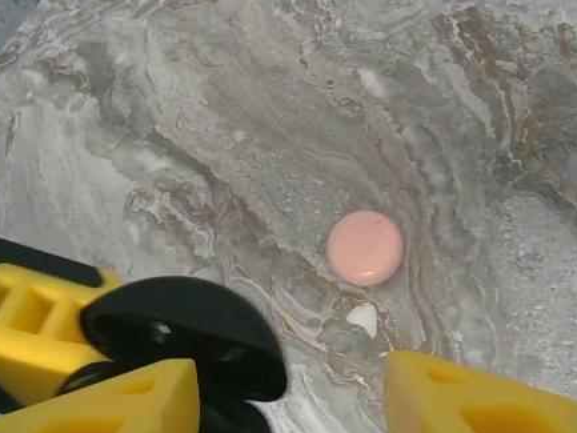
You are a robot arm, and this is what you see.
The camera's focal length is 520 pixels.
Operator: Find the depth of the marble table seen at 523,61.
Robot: Roughly 14.2 in
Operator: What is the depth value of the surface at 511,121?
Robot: Roughly 13.7 in
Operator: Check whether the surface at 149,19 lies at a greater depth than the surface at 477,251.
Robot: Yes
